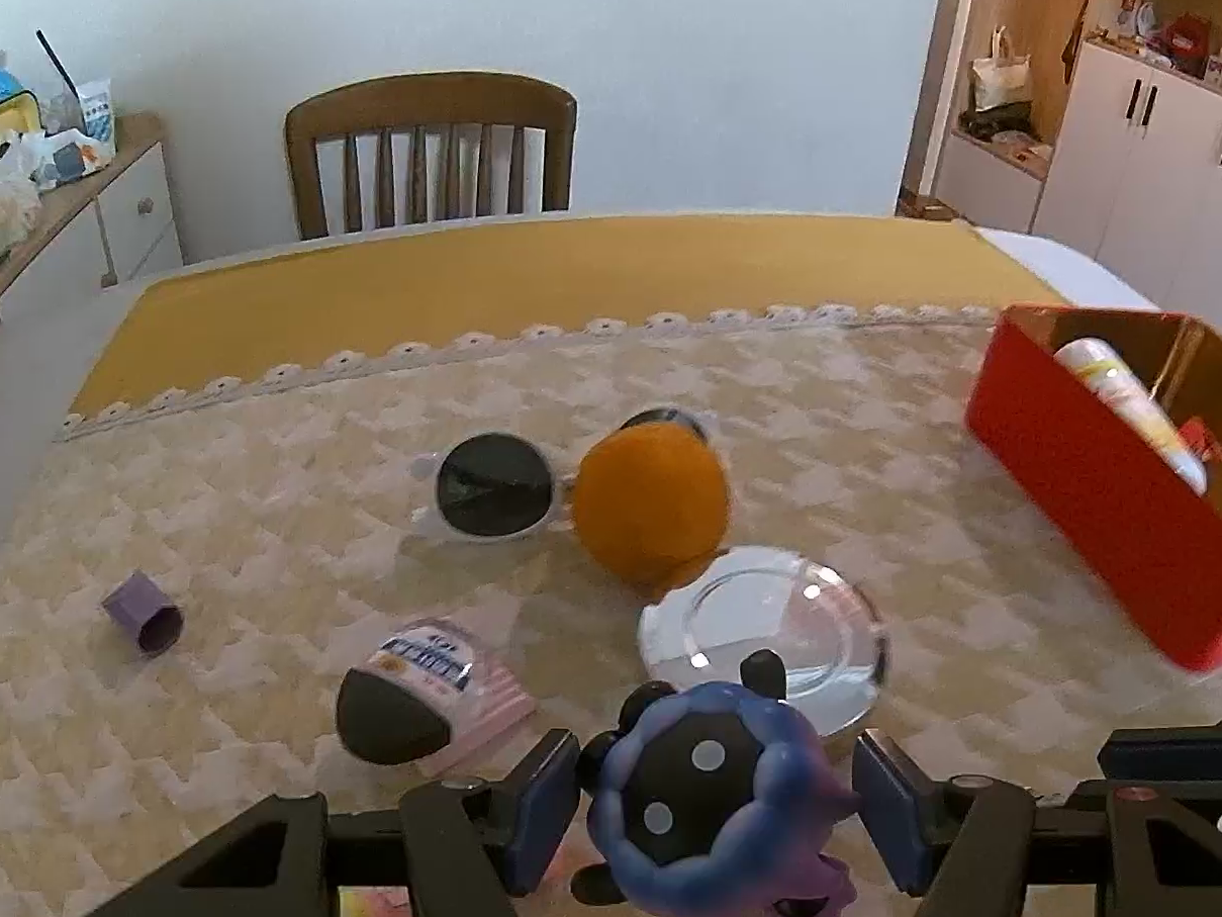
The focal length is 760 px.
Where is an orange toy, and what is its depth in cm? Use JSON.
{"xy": [649, 489], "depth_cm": 23.5}
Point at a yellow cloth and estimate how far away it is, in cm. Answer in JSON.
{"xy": [300, 307], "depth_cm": 38.4}
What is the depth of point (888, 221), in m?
0.57
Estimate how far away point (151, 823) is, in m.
0.17
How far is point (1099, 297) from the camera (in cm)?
54.4
